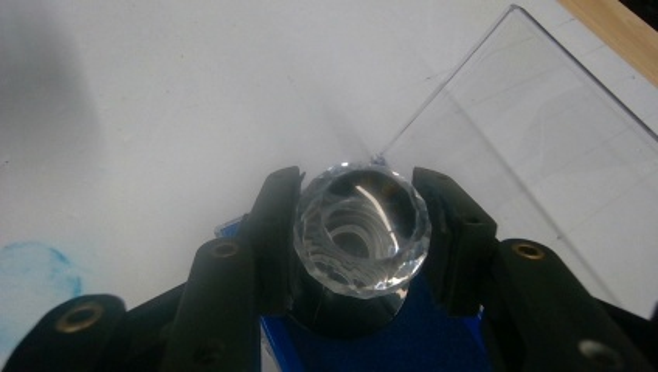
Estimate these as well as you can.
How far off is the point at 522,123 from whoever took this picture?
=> about 8.3 inches
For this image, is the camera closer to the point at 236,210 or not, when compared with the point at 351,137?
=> yes
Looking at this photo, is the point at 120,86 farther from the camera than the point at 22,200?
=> yes
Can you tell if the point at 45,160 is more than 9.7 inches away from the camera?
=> no
